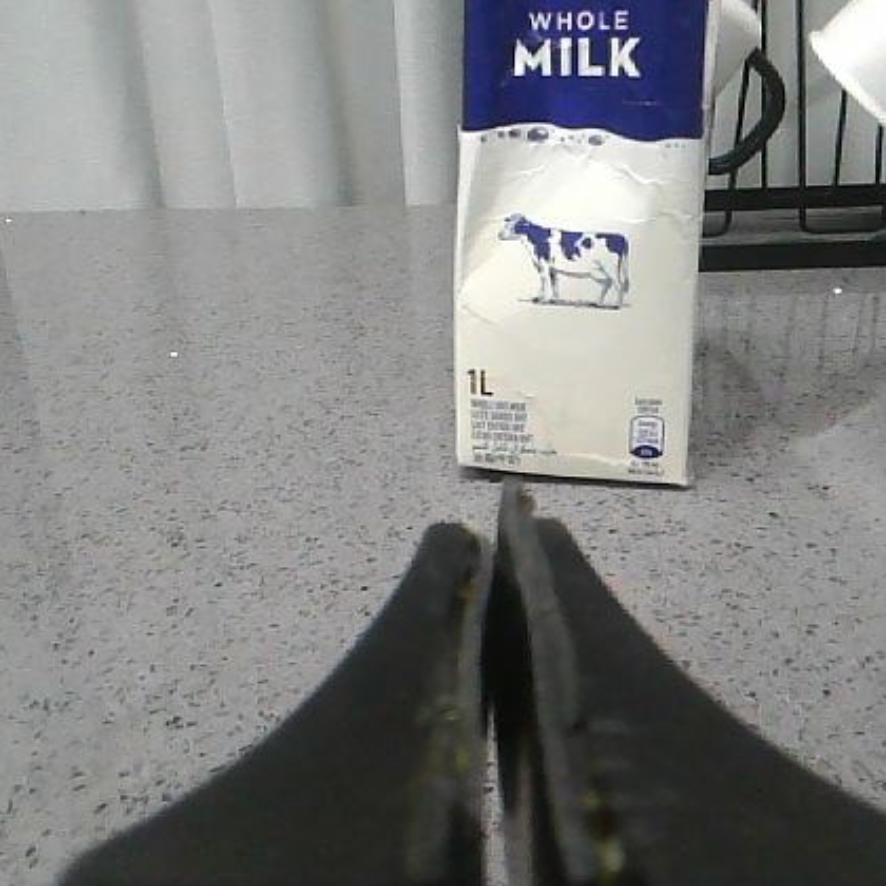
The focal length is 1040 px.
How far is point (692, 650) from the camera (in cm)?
25.6
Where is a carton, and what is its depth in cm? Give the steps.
Pixel: (587, 41)
Endpoints: (458, 185), (700, 189)
Apparent span = sqrt((700 - 458)^2 + (189 - 185)^2) = 242 px
Real span ≈ 6.9 cm
Depth = focal length * real span / apparent span = 1040 * 6.9 / 242 = 29.7 cm
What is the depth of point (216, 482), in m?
0.348
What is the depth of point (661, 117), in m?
0.284
